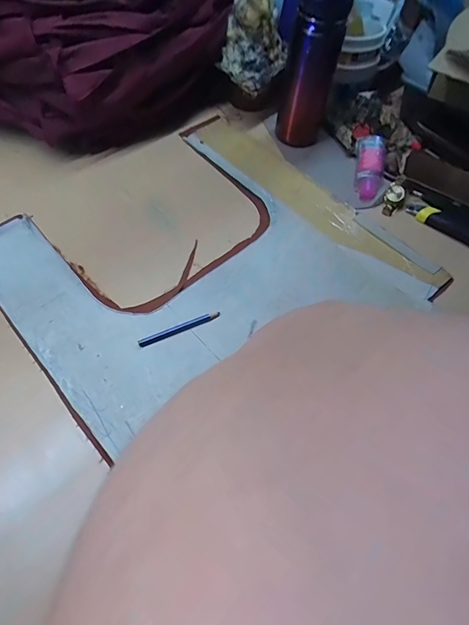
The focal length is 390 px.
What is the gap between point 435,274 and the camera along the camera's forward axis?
0.51 m

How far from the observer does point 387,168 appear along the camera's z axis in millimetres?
594

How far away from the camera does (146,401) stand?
0.42m

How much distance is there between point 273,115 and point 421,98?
22.7 centimetres

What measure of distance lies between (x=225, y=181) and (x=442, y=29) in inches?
14.85

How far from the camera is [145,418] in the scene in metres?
0.41

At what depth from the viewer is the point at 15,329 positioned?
0.46 m

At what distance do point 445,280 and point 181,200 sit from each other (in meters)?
0.38

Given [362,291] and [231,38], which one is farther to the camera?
[231,38]

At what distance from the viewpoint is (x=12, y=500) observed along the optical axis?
0.36 m

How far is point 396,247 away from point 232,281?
0.781 ft

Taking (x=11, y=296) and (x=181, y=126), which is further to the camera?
(x=181, y=126)

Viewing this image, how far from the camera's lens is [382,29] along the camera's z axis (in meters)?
0.62

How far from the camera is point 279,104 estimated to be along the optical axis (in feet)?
2.02

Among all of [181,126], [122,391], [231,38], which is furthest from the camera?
[181,126]

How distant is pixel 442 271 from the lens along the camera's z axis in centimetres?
50.7

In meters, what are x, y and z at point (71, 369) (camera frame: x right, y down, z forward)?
(-0.183, 0.064, 0.432)

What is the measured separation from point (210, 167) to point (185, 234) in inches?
5.37

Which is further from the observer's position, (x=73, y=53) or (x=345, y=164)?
(x=345, y=164)

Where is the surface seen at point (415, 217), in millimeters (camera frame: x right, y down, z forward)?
(265, -140, 566)

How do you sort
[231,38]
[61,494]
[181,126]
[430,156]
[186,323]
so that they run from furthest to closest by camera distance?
[181,126]
[231,38]
[430,156]
[186,323]
[61,494]

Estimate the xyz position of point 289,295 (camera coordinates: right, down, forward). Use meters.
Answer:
(0.071, -0.022, 0.495)

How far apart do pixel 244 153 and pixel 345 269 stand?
282mm
